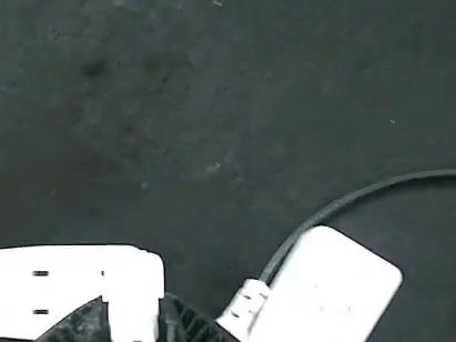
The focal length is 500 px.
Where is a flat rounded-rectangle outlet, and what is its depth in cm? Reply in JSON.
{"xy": [328, 311], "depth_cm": 15.5}
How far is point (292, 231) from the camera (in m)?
0.177
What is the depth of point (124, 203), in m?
0.180
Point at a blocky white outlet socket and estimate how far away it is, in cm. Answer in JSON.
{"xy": [49, 290], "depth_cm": 15.2}
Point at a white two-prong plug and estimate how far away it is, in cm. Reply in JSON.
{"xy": [132, 334], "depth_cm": 12.9}
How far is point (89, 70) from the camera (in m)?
0.185
